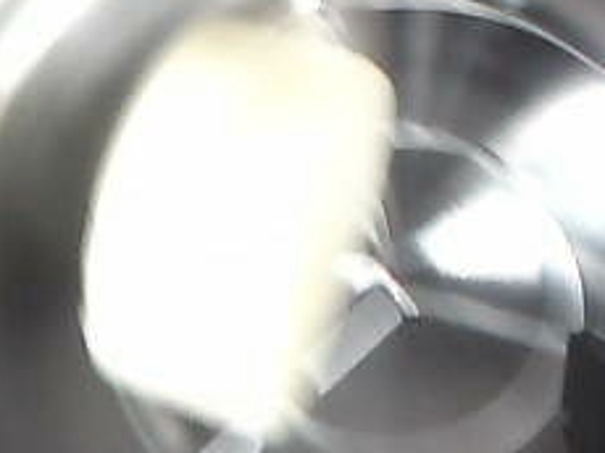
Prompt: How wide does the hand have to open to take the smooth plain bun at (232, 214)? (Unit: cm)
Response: 4.4 centimeters

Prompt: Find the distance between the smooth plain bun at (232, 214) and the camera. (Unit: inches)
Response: 6.9 inches

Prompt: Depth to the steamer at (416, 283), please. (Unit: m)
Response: 0.203 meters

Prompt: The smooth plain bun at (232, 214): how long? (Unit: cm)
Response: 6.6 centimeters

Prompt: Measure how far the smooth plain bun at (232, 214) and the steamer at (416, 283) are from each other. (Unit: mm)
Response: 44 millimeters

